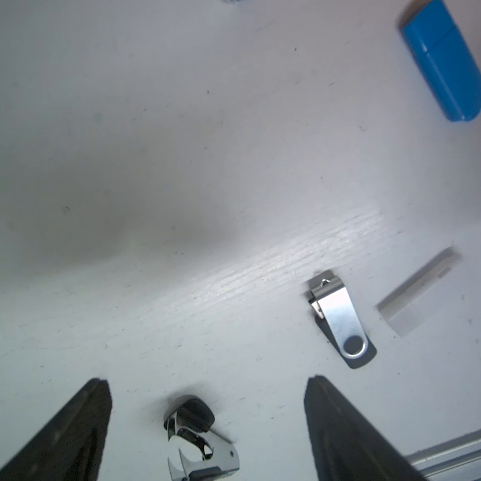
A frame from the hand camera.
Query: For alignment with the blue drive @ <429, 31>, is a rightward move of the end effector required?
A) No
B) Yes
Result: B
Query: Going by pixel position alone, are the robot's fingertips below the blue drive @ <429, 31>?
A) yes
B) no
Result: A
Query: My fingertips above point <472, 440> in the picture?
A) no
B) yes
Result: B
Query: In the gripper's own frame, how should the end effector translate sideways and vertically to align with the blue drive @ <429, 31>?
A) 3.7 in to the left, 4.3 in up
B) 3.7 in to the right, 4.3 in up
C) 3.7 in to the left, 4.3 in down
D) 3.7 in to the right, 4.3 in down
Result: B
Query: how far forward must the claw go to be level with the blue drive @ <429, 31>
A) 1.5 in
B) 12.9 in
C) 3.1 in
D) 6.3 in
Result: C
